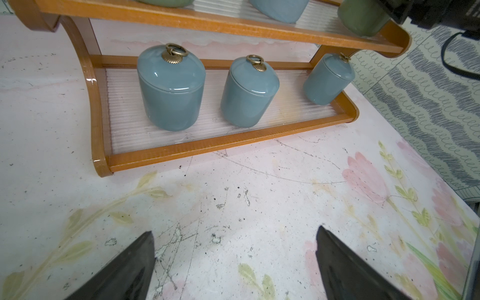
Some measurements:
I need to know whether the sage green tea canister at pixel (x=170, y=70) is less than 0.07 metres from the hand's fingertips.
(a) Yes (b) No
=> (b)
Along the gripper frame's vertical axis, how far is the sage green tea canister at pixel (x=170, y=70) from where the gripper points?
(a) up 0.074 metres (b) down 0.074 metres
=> (a)
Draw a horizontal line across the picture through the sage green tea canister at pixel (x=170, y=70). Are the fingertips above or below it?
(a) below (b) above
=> (a)
